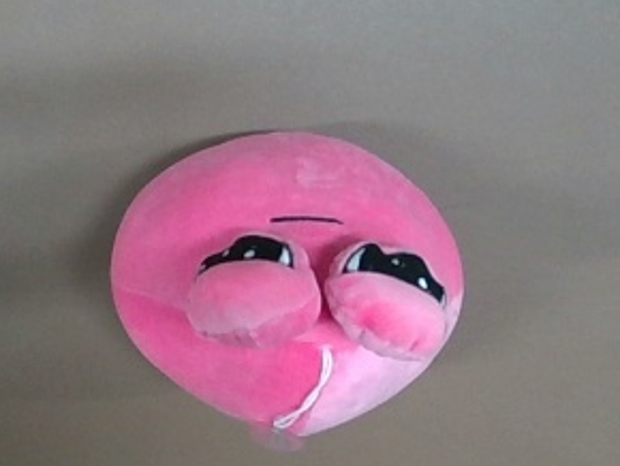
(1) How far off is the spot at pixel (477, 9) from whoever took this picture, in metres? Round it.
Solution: ~0.48 m.
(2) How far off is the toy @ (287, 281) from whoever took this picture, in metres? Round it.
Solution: ~0.33 m.
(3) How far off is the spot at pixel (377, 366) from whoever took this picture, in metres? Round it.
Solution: ~0.38 m.
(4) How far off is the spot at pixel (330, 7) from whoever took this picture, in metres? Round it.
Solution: ~0.47 m.
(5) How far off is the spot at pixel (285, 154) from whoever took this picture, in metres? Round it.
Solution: ~0.41 m.
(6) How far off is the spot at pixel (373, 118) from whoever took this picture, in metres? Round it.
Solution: ~0.49 m.
